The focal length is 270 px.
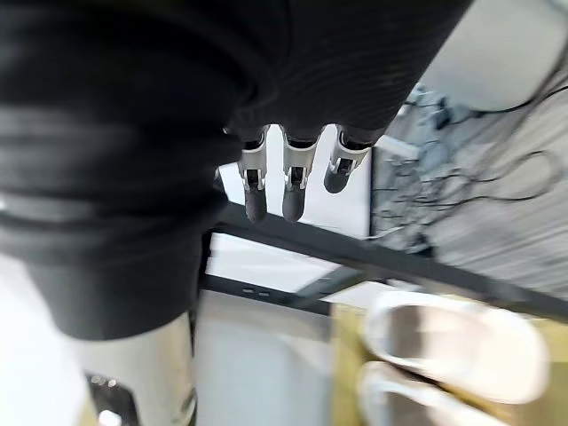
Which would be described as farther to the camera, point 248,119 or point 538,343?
point 538,343

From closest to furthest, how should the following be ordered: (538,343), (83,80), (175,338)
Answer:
(83,80)
(175,338)
(538,343)

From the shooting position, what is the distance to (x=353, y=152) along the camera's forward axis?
4.77 inches

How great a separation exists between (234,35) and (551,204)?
0.876 metres

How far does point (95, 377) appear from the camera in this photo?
0.304ft

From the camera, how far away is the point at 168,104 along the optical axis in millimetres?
43

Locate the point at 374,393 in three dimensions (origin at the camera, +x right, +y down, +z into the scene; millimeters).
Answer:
(128, 223, 347)

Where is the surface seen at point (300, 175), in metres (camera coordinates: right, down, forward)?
(0.012, -0.024, 0.138)

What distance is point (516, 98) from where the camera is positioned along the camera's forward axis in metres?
0.763

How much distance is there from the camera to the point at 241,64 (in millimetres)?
47

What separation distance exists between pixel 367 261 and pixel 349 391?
27.4cm

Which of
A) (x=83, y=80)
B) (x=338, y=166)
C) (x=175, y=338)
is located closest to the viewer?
(x=83, y=80)

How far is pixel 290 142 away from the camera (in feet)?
0.375

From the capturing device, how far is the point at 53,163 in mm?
44

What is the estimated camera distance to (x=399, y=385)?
0.318 metres

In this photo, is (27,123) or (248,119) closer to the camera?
(27,123)

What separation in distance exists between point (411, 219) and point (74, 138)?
1.203 m

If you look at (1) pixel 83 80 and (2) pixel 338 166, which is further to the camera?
(2) pixel 338 166

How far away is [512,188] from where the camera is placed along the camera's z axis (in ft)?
2.375

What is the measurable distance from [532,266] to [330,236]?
672mm

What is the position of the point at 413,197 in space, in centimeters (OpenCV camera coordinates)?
(57.7, -10.6, 112.5)

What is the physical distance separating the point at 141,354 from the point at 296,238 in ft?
0.577

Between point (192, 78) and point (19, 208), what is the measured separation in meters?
0.039
